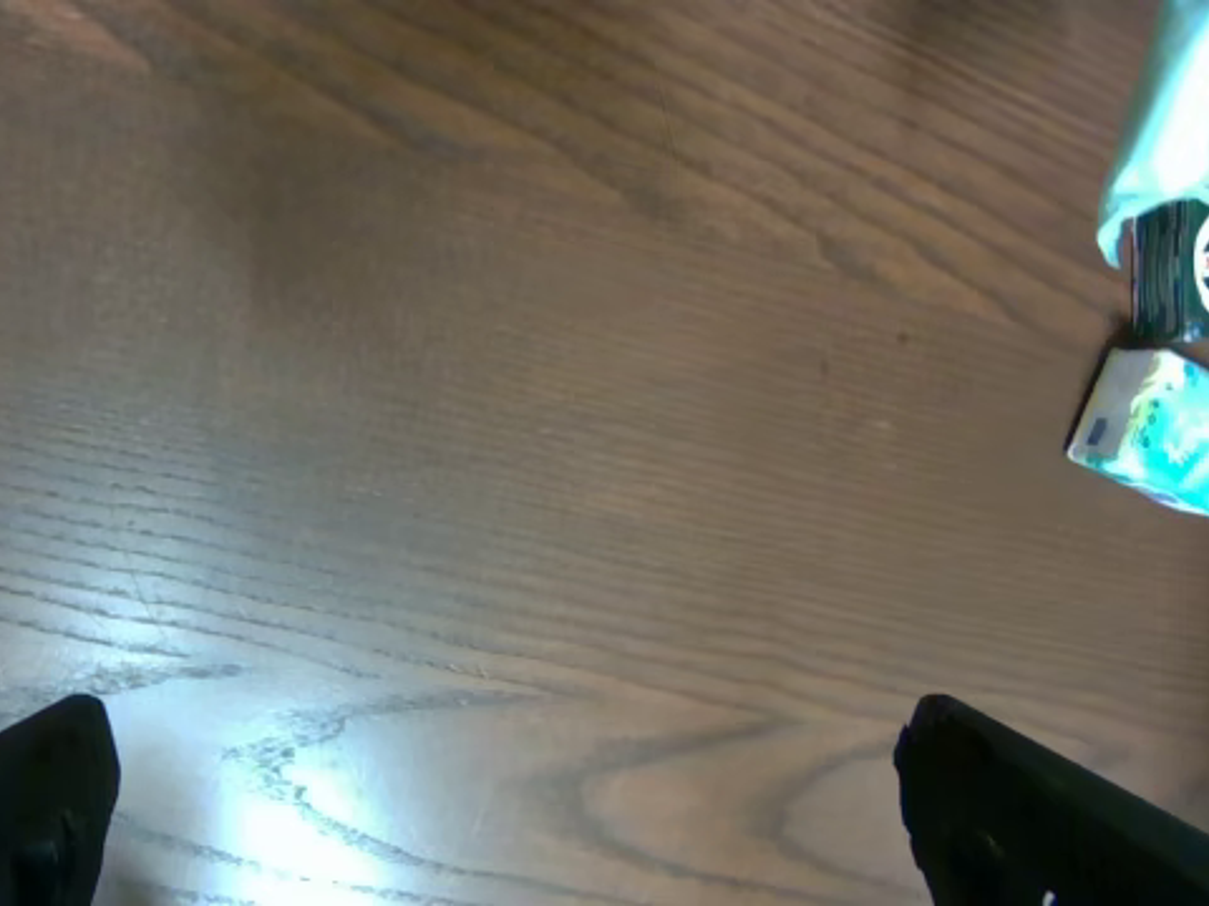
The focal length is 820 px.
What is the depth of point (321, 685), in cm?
28.7
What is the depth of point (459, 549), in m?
0.293
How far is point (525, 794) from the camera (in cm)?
31.4
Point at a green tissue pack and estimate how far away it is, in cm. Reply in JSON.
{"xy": [1174, 429], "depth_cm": 34.8}
